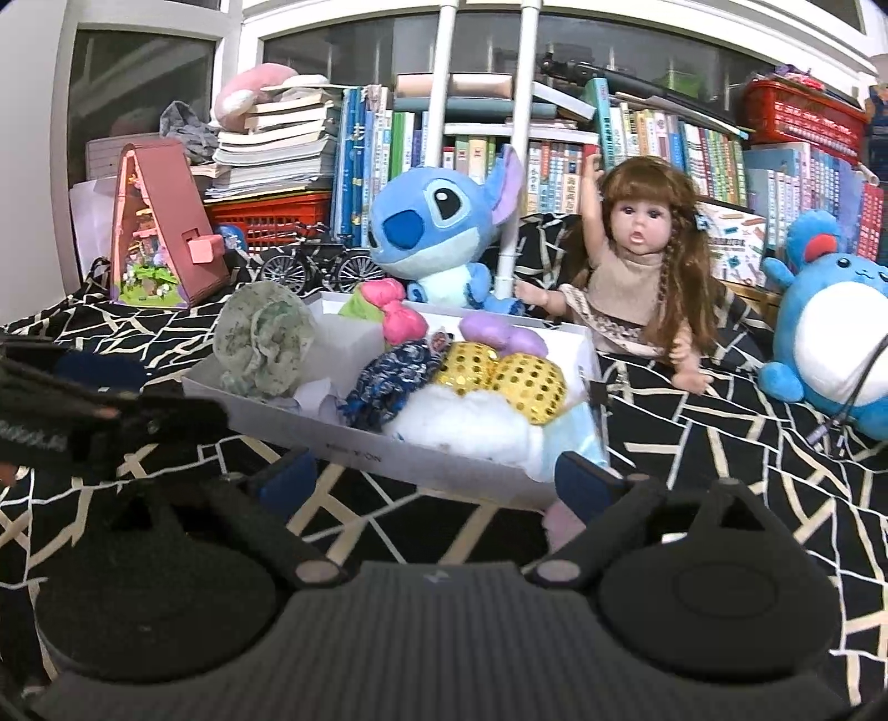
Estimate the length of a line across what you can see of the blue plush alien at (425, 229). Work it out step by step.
Real size ≈ 13.4 cm
Opposite edges: (370, 230), (495, 229)
Apparent size = √((495 − 370)² + (230 − 229)²) = 125 px
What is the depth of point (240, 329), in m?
0.264
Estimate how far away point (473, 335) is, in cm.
34.2
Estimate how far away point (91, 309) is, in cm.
44.7
